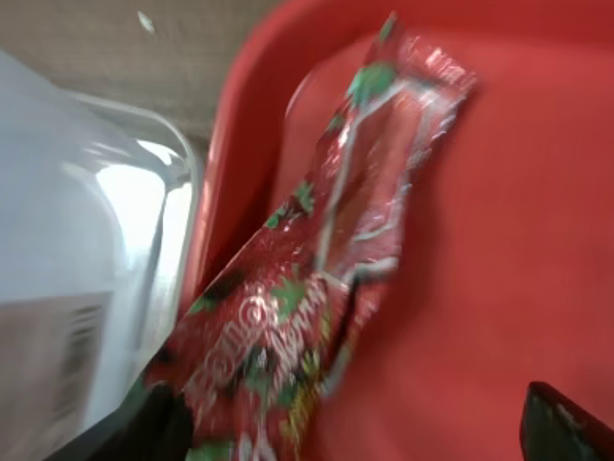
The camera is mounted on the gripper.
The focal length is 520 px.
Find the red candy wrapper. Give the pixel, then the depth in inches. (x=325, y=260), 5.4 inches
